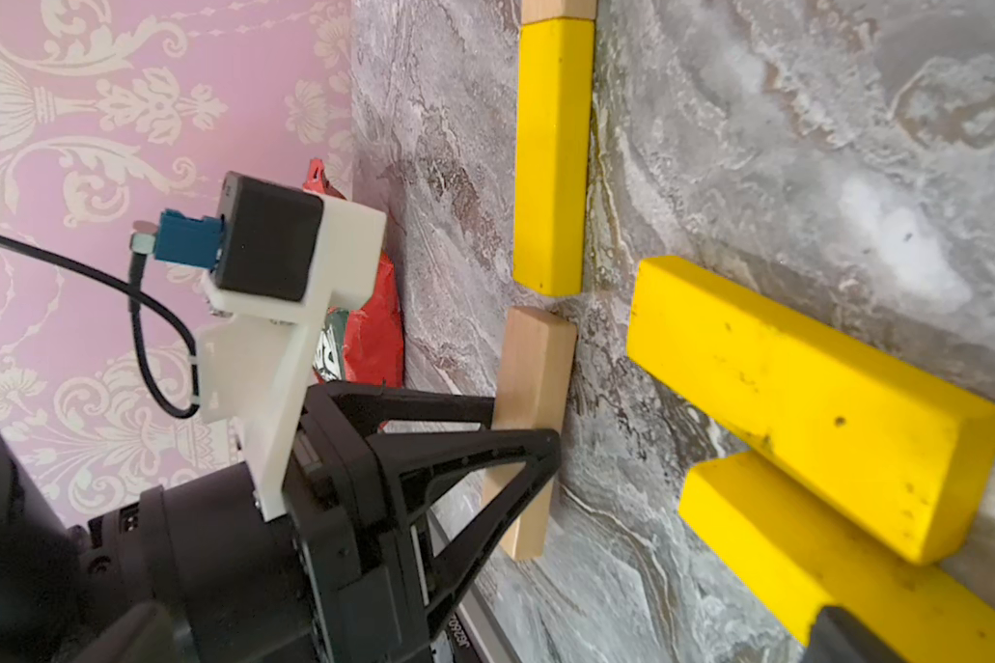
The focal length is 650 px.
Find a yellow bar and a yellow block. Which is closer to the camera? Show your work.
Yellow bar: at (554, 42), depth ≈ 22.2 cm
Yellow block: at (889, 441), depth ≈ 12.4 cm
Compare the depths: 12.4 < 22.2
Answer: yellow block
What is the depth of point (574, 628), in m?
0.266
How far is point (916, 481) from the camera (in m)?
0.120
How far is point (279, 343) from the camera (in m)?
0.200
